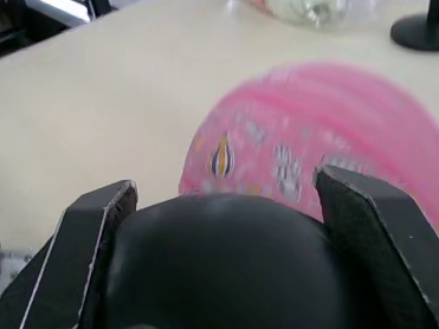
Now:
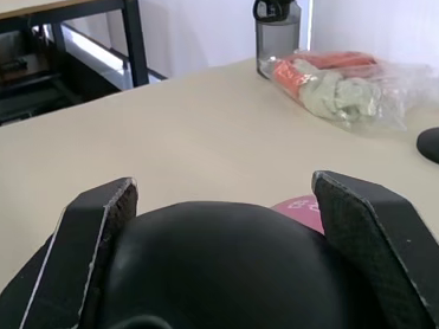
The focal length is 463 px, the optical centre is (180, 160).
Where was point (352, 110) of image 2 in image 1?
[321, 9]
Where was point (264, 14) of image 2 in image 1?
out of view
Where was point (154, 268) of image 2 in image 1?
on the gripper
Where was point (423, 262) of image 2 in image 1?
on the gripper
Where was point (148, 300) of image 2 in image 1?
on the gripper
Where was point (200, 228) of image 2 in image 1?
on the gripper
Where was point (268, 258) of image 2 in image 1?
on the gripper
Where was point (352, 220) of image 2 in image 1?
on the gripper
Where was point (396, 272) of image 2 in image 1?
on the gripper
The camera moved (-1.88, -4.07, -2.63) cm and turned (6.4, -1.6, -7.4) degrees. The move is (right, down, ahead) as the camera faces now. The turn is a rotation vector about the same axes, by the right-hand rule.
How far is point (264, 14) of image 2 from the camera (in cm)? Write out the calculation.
In image 1: out of view, so can't triangulate
Estimated depth ≈ 89.9 cm
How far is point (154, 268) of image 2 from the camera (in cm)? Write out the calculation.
In image 1: it moves with the camera, so can't triangulate
Estimated depth ≈ 6.8 cm
